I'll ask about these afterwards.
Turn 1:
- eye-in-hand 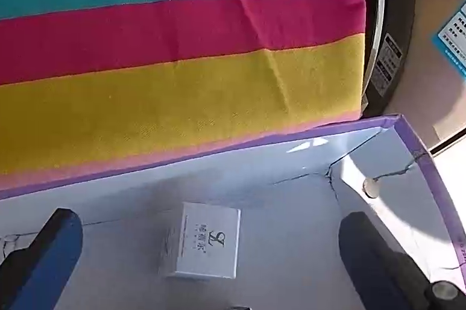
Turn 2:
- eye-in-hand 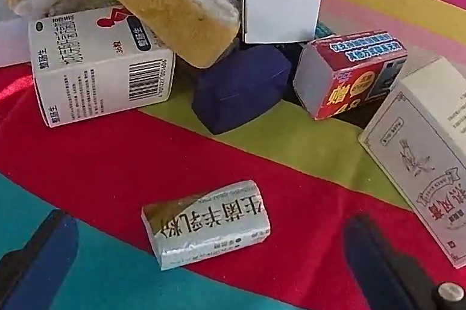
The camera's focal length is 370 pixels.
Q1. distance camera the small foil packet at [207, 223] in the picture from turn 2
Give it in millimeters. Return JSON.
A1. {"result_mm": 134}

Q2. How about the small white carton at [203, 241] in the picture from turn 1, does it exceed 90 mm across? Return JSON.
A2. {"result": false}

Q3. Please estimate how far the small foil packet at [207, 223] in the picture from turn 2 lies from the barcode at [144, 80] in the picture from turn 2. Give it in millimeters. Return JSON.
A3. {"result_mm": 79}

